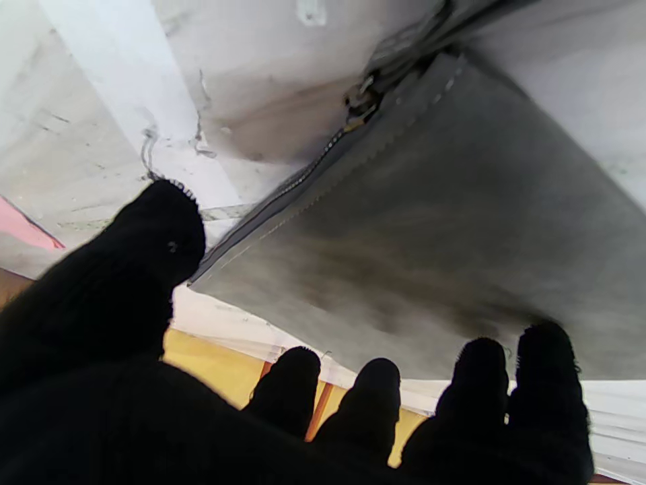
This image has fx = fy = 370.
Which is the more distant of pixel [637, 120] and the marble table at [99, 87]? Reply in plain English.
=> The more distant is the marble table at [99, 87].
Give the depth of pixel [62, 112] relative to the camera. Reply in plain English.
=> 15.3 centimeters.
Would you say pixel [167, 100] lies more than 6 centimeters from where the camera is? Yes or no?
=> Yes
